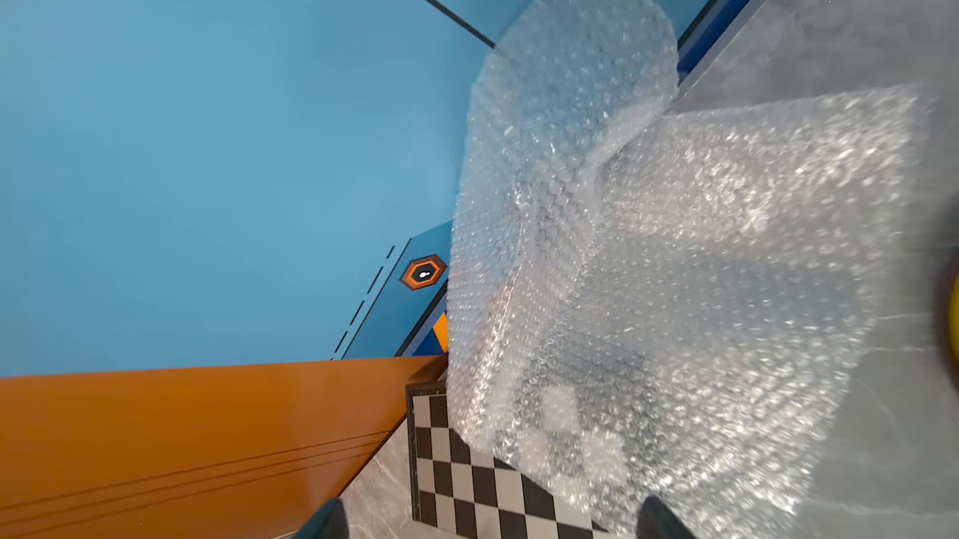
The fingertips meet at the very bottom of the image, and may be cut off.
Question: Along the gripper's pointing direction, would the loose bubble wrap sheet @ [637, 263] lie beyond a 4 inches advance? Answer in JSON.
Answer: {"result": true}

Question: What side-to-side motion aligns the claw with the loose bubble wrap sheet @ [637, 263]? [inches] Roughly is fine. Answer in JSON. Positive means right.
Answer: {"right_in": 5}

